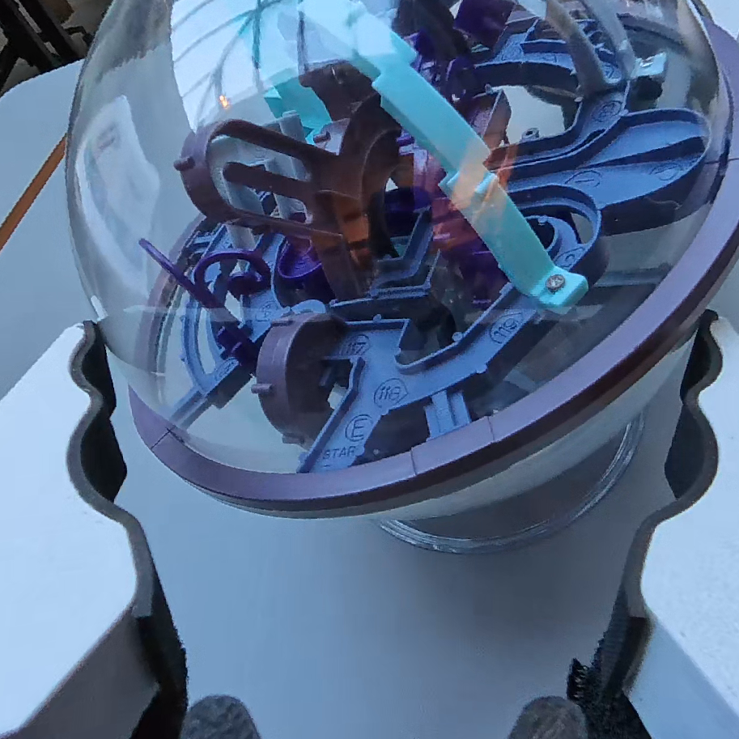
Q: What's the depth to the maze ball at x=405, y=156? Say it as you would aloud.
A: twelve centimetres
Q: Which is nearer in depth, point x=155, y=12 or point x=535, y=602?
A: point x=155, y=12
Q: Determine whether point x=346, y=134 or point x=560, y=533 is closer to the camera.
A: point x=346, y=134
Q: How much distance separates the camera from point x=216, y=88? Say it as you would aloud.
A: twelve centimetres
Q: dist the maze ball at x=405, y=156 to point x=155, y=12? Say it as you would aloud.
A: six centimetres
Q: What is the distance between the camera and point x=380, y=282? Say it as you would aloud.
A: twelve centimetres
